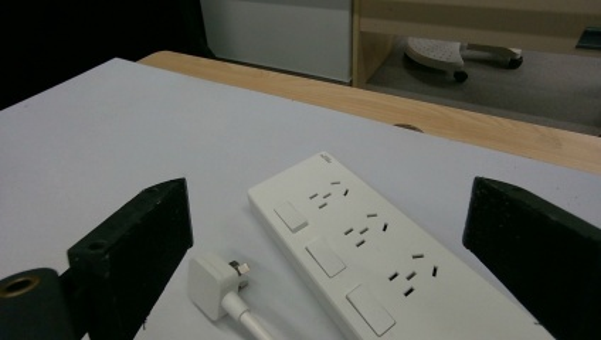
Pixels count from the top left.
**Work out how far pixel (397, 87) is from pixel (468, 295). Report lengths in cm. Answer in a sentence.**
The vector from pixel (397, 87) to pixel (468, 295) has a length of 160.2 cm.

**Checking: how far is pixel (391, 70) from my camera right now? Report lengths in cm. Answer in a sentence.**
The camera's distance to pixel (391, 70) comes out to 179.3 cm.

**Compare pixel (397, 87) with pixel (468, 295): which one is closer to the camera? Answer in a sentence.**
In the comparison between pixel (397, 87) and pixel (468, 295), the closer to the camera is pixel (468, 295).

